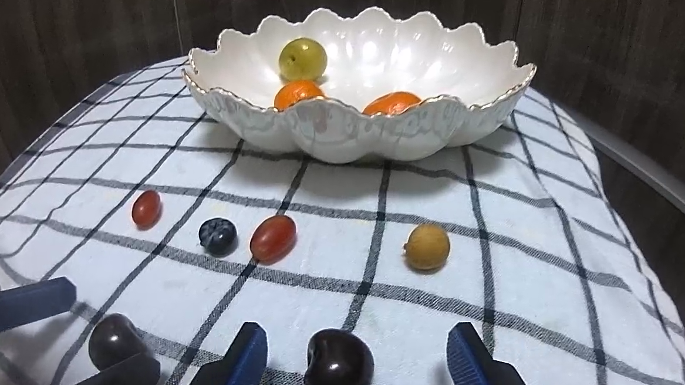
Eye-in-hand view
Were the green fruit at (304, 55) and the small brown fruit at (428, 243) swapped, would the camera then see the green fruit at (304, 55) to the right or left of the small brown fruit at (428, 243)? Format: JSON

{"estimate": "right"}

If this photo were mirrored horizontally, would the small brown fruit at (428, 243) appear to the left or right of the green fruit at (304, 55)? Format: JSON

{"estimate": "left"}

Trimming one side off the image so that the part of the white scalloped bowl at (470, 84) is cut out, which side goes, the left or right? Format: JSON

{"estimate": "right"}

